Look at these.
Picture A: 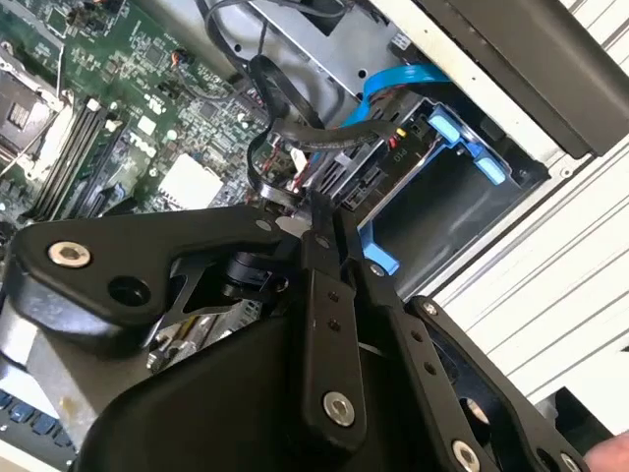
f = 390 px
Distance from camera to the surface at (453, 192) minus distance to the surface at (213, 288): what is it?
about 6 in

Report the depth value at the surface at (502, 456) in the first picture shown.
about 3 in

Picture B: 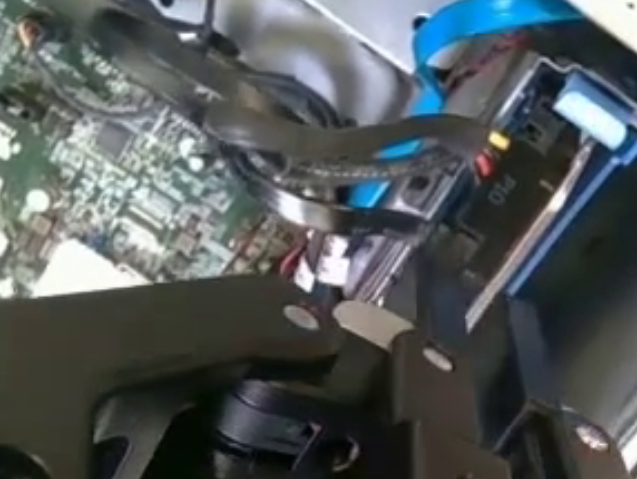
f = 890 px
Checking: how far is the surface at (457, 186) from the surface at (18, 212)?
about 9 in

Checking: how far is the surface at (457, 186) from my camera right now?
about 8 in

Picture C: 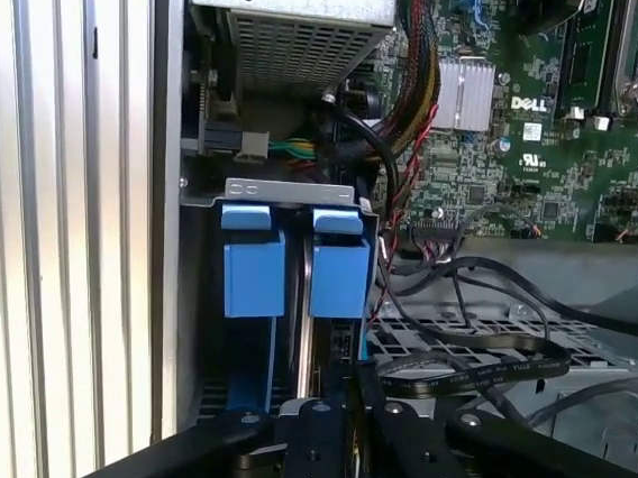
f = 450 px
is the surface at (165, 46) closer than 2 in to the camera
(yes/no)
no

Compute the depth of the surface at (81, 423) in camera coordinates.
about 12 in

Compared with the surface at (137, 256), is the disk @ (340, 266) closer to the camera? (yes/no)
yes

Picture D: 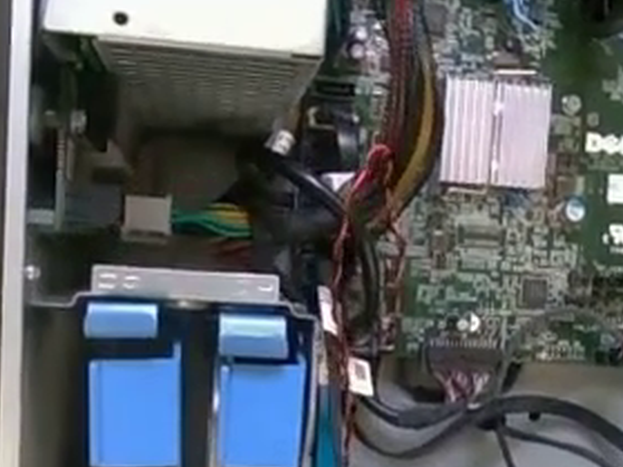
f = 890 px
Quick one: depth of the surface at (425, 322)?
about 14 in

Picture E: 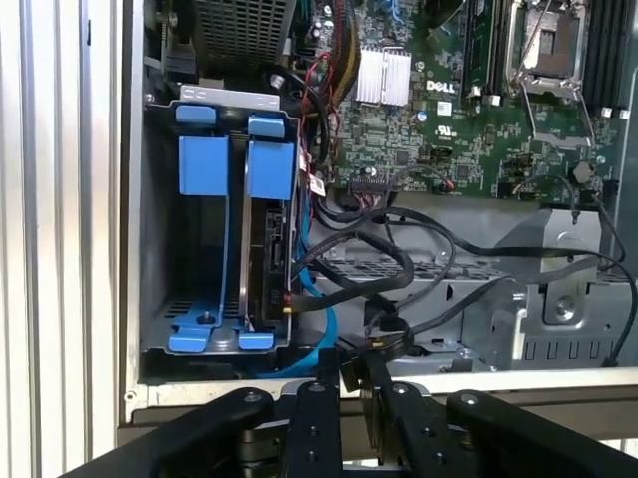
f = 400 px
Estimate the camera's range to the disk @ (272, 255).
about 8 in

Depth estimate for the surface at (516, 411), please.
about 4 in

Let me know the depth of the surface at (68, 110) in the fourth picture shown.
about 9 in

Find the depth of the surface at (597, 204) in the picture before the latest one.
about 15 in

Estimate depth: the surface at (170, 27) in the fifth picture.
about 7 in

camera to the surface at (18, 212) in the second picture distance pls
about 15 in

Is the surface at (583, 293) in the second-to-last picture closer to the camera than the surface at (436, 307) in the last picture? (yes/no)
no

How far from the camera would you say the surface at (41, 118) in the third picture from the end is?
about 11 in

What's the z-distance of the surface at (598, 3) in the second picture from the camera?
about 7 in

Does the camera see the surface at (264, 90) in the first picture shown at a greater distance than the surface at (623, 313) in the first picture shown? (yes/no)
no

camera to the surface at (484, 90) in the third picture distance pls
about 11 in

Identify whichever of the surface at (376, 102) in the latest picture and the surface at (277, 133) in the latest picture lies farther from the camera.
the surface at (376, 102) in the latest picture

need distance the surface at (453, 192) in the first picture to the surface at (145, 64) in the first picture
about 10 in

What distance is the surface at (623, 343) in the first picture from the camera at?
about 16 in

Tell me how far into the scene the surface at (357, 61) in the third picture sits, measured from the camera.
about 7 in

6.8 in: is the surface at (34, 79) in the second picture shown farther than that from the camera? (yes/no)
yes

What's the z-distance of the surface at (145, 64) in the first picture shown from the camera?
about 13 in

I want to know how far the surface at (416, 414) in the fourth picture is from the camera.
about 14 in

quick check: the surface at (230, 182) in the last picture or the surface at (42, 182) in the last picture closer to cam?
the surface at (230, 182) in the last picture

